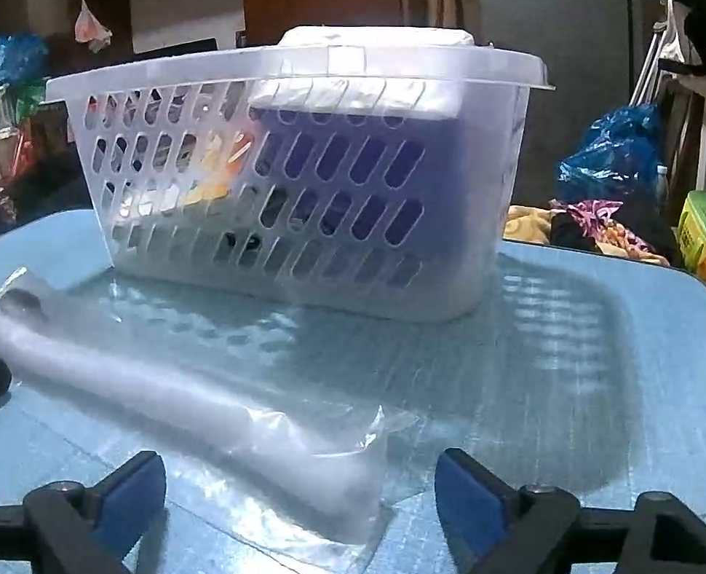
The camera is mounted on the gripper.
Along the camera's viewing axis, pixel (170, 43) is 304.2 centimetres out.
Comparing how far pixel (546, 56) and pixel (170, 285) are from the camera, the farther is pixel (546, 56).
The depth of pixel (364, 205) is 24.1 centimetres.
